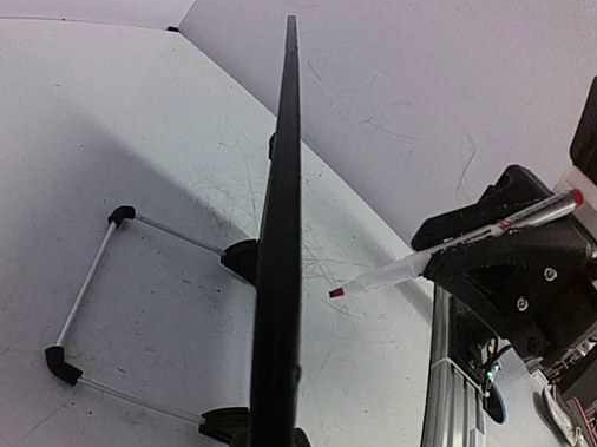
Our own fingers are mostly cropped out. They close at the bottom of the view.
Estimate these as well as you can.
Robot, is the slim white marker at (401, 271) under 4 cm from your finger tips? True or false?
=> false
